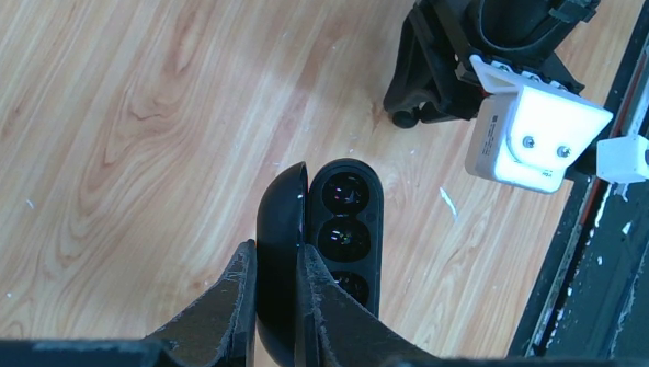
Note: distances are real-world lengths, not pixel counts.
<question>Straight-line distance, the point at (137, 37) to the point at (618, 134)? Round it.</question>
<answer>The distance is about 45 centimeters.</answer>
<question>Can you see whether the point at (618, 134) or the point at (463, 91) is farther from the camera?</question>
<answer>Farther: the point at (618, 134)</answer>
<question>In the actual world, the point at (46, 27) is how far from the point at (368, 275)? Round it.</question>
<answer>approx 30 centimeters</answer>
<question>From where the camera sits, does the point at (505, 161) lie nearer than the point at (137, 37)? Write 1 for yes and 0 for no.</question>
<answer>1</answer>
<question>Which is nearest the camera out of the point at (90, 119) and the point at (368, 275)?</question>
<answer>The point at (368, 275), it seems.</answer>
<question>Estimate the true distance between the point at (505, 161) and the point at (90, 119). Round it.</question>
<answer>Approximately 27 centimeters.</answer>
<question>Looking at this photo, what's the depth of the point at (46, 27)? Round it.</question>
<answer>It's roughly 31 centimeters from the lens.</answer>
